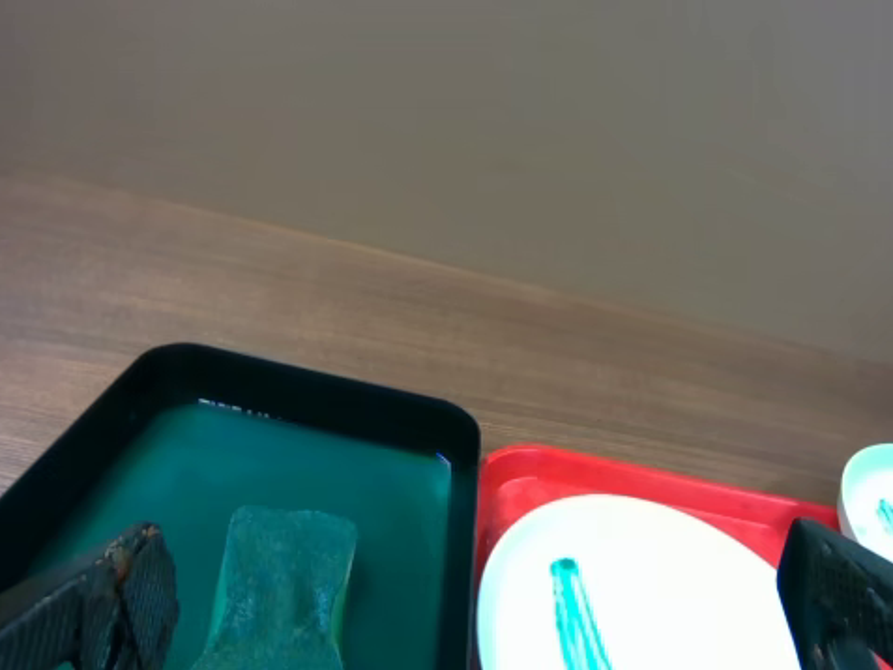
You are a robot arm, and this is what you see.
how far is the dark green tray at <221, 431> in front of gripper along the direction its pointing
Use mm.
207 millimetres
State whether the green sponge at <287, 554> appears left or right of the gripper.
left
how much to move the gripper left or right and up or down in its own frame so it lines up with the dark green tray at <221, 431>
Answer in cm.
14.2 centimetres to the left and 12.1 centimetres down
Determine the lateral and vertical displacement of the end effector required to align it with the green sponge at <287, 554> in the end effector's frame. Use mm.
78 millimetres to the left and 117 millimetres down
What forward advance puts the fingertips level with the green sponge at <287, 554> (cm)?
11.3 centimetres
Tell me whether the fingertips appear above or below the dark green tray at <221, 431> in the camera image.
below
